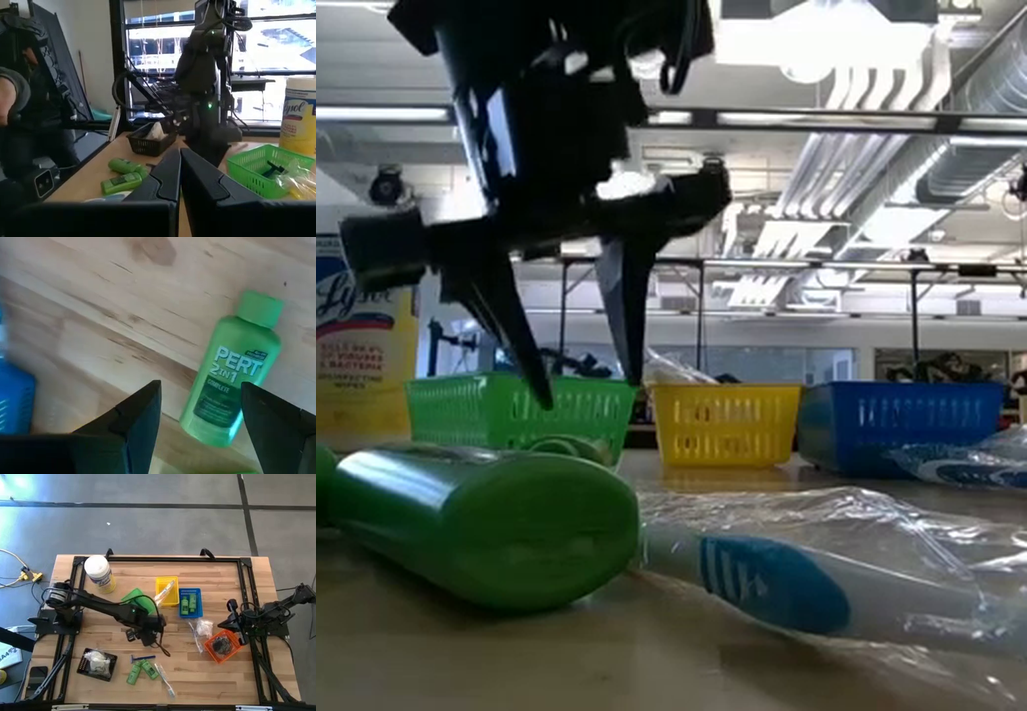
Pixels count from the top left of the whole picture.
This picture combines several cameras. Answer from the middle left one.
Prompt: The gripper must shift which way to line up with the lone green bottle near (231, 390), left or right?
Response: Right.

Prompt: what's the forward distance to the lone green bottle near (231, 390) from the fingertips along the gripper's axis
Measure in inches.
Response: About 0.4 inches.

